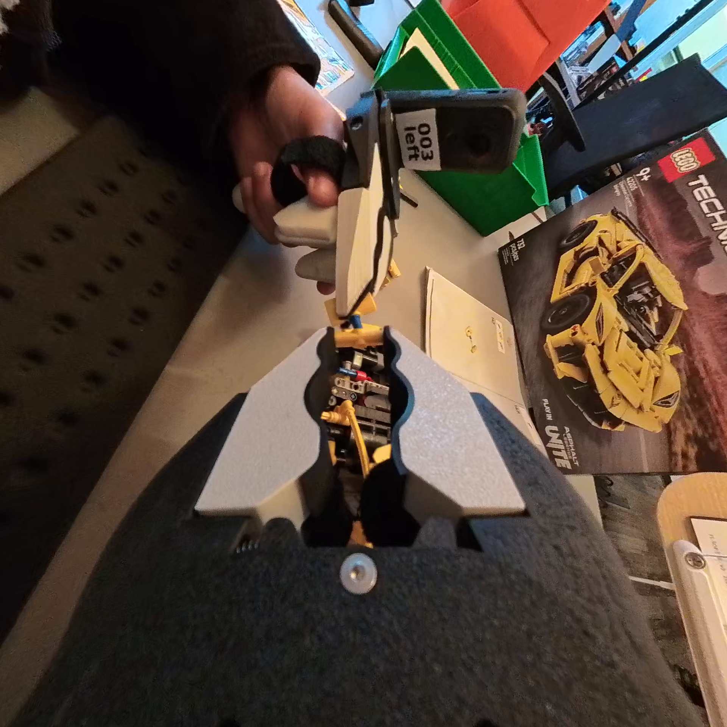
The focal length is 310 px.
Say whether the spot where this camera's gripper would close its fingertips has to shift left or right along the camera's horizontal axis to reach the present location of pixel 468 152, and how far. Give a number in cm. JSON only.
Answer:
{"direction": "right", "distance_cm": 7.2}

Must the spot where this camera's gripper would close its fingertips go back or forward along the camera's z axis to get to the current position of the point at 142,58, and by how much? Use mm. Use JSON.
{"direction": "forward", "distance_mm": 47}

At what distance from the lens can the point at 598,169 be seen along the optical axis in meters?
0.961

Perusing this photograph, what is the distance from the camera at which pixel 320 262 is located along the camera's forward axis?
19.8cm

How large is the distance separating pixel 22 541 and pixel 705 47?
7194 mm

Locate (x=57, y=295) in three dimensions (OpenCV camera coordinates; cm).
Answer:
(-15.4, -3.4, 15.3)

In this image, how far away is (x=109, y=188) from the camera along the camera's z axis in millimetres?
181

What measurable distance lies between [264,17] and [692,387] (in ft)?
1.627

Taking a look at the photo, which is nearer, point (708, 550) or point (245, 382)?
point (245, 382)

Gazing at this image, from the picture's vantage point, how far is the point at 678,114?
2.966 ft

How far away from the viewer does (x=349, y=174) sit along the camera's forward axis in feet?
0.515

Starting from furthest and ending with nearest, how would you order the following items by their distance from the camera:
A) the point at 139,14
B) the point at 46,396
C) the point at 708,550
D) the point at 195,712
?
the point at 708,550 → the point at 139,14 → the point at 46,396 → the point at 195,712

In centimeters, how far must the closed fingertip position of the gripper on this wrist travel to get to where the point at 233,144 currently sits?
18.8

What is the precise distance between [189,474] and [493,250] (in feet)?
1.926

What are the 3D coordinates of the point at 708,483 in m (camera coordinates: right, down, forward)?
(0.318, 0.111, 0.282)

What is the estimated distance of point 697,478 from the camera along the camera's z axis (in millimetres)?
287

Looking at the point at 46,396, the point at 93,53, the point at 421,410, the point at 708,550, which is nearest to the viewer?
the point at 421,410

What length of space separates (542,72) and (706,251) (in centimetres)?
76.4

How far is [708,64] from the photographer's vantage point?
12.398 feet

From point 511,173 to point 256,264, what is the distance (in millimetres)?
393

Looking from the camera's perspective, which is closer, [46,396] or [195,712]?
[195,712]

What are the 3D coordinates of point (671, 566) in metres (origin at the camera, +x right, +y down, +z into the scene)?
(0.272, 0.179, 0.269)

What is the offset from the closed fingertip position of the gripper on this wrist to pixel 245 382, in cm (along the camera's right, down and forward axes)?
(-8.4, 2.9, 6.7)

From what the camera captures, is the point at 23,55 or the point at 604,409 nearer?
the point at 23,55

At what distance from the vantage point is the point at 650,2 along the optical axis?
10.963ft

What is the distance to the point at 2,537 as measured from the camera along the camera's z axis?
0.405ft

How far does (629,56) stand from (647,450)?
4.266 metres
